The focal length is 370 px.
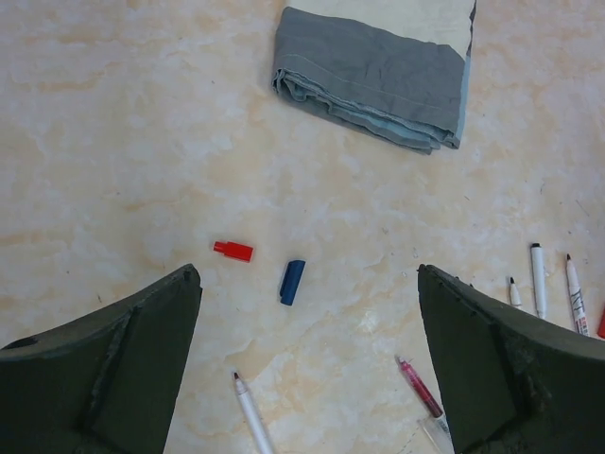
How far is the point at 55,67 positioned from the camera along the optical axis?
1.119 feet

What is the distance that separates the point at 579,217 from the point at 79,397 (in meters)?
0.507

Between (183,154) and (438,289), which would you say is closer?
(438,289)

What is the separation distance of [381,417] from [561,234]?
28.9cm

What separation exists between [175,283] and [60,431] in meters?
0.057

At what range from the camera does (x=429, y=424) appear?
1.098ft

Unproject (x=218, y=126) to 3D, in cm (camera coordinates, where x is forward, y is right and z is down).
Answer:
(36.0, -8.7, -9.9)

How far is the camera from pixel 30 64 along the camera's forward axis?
337 millimetres

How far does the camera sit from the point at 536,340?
76 millimetres

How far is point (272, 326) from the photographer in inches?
12.85

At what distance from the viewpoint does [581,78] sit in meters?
0.480

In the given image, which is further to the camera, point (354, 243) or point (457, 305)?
point (354, 243)

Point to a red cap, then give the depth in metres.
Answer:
(233, 251), 0.325 metres

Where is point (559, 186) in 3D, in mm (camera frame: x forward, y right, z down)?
(430, 296, -48)

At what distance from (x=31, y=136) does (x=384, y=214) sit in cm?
33.2

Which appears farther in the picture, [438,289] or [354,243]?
[354,243]

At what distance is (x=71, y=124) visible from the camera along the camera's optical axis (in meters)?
0.332

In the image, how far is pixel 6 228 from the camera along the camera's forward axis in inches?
11.86
